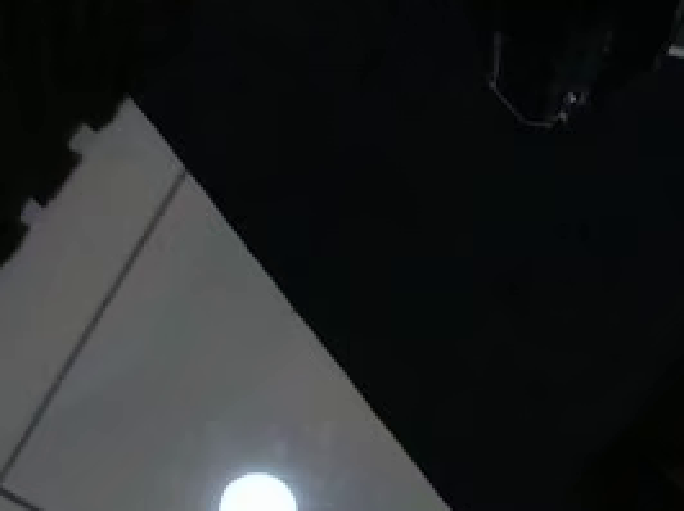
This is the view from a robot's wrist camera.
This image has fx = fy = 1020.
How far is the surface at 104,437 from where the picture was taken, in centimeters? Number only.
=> 60.9
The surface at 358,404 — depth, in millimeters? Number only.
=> 609
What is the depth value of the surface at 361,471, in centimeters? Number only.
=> 61.0
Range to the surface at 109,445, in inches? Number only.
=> 24.0
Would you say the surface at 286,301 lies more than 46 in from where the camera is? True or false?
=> false
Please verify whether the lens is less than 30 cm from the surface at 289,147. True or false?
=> false
